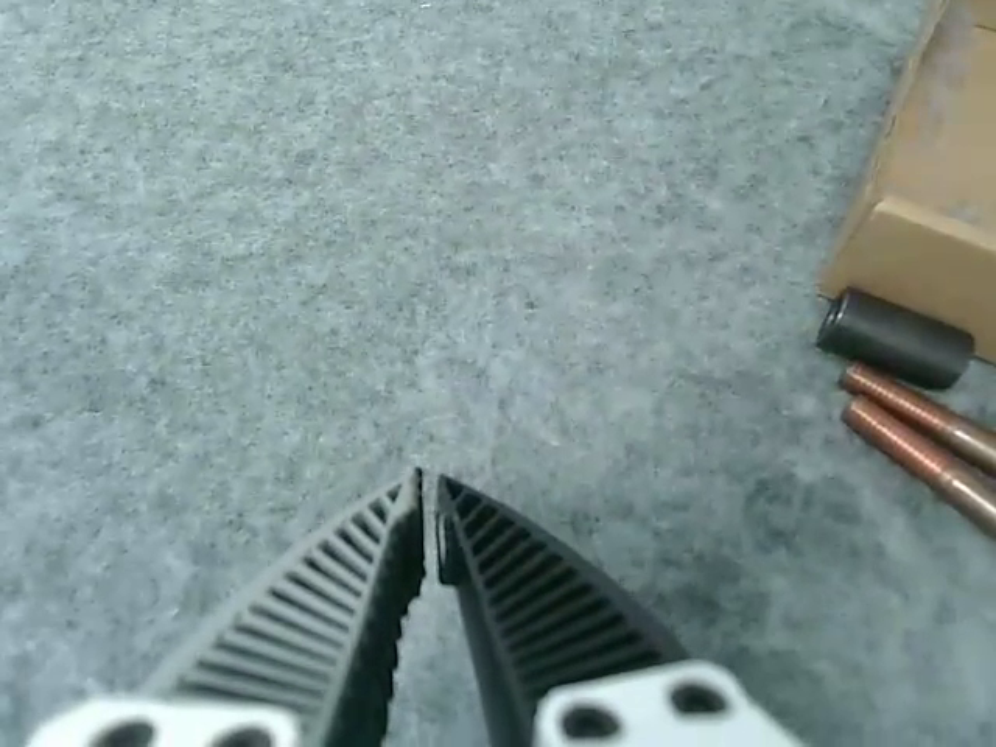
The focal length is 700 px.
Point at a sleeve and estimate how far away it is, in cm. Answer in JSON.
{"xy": [895, 336], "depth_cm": 18.2}
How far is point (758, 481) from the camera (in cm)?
18.4
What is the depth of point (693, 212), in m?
0.23
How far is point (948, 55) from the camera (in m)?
0.26
